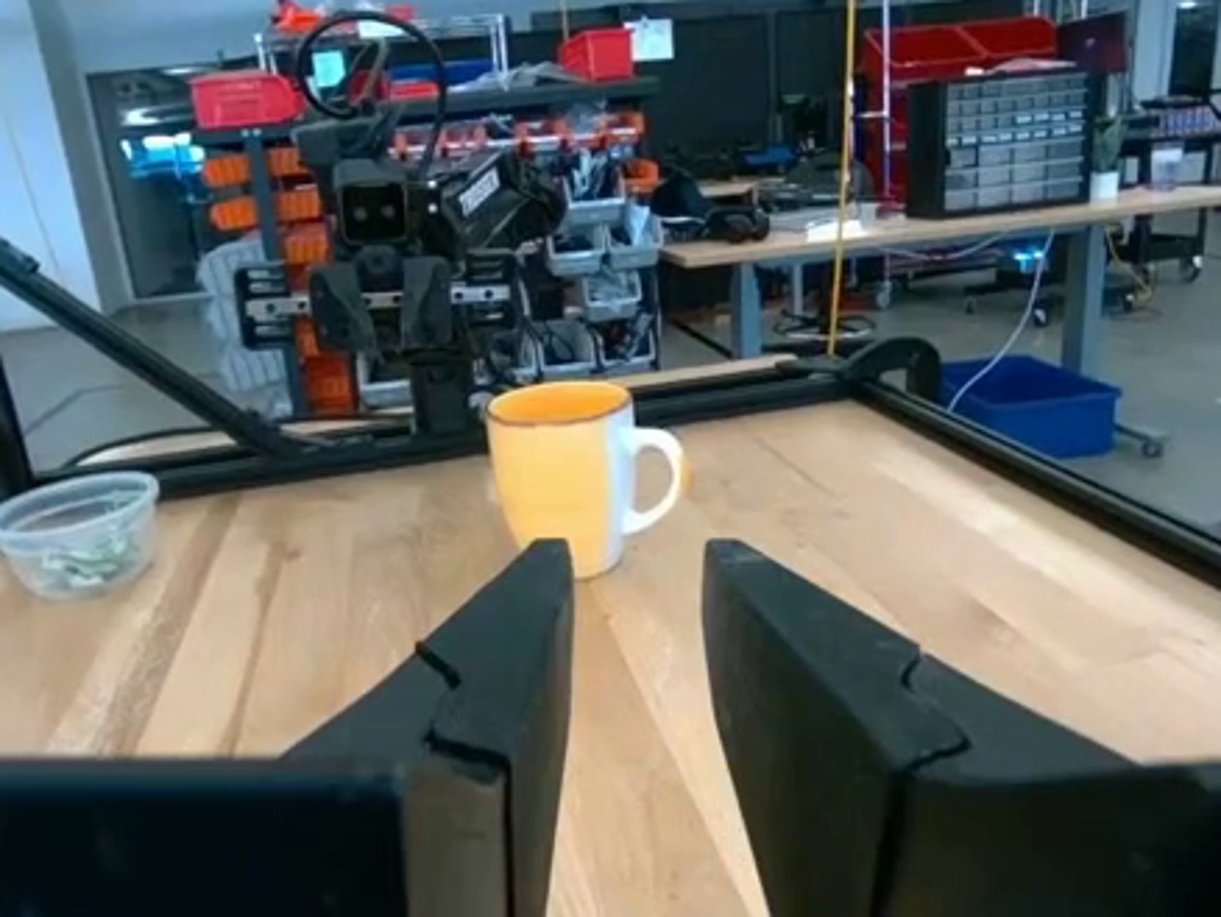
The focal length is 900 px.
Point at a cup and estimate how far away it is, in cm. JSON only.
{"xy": [570, 472], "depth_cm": 50.2}
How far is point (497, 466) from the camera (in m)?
0.53
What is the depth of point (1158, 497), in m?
2.51
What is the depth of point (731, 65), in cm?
427.4
